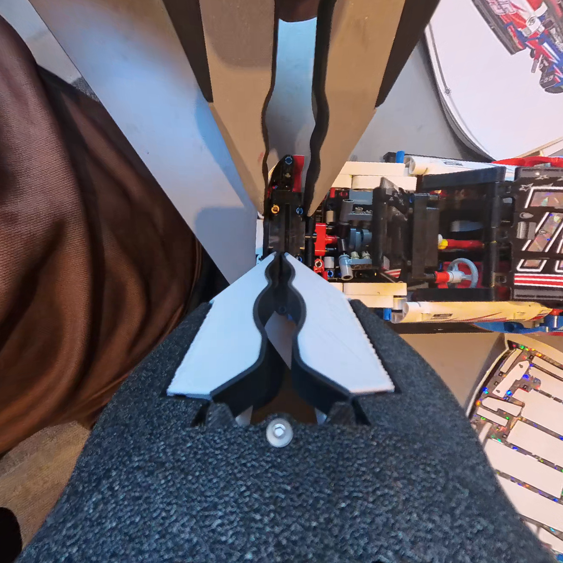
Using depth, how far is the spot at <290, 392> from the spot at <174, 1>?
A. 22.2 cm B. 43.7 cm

A

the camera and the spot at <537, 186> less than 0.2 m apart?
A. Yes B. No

A

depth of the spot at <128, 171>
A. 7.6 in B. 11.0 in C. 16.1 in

A

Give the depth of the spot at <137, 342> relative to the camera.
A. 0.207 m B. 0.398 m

A

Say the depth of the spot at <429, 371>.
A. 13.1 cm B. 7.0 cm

B

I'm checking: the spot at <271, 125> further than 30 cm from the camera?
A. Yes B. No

B

